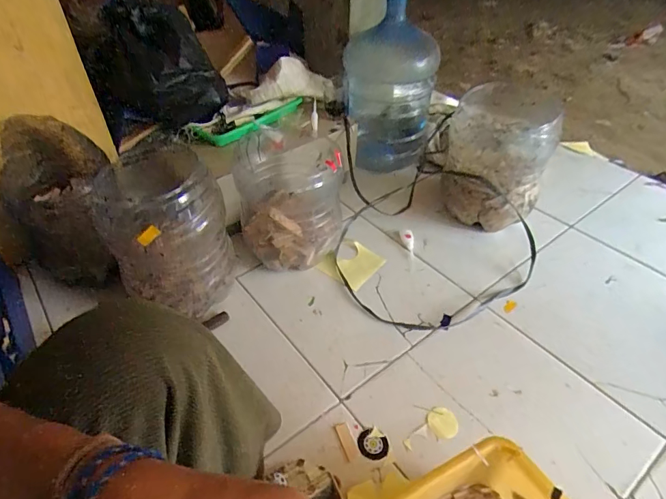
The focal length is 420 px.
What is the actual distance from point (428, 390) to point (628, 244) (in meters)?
0.673

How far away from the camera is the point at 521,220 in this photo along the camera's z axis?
1066mm

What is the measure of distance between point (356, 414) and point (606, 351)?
51.8cm

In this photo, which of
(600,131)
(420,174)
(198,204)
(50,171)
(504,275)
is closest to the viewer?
(198,204)

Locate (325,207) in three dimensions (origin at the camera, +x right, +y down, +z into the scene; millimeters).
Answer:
(-17, -88, 901)

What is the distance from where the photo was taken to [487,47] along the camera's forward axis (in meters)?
2.503

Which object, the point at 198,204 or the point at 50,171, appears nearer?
the point at 198,204

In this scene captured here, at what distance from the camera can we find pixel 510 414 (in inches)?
30.94

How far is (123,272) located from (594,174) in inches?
51.33

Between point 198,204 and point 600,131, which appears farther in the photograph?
point 600,131

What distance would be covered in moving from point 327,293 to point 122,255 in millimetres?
442

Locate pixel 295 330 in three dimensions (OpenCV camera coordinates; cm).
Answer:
(-8.2, 17.3, 90.5)

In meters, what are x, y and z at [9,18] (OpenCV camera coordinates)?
(-0.545, -0.390, 0.681)

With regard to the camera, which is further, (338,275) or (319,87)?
(319,87)

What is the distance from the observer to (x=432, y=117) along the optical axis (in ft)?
4.375

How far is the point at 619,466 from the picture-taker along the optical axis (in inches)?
28.61

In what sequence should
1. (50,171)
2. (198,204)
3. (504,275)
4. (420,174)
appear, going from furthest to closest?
(420,174) > (504,275) > (50,171) > (198,204)

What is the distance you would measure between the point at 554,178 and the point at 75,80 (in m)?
1.249

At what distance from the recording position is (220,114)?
3.272 feet

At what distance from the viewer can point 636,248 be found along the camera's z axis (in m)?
1.088

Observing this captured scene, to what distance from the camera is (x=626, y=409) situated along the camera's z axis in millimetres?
798

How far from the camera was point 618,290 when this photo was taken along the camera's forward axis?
0.983 meters

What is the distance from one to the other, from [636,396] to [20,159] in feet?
4.220
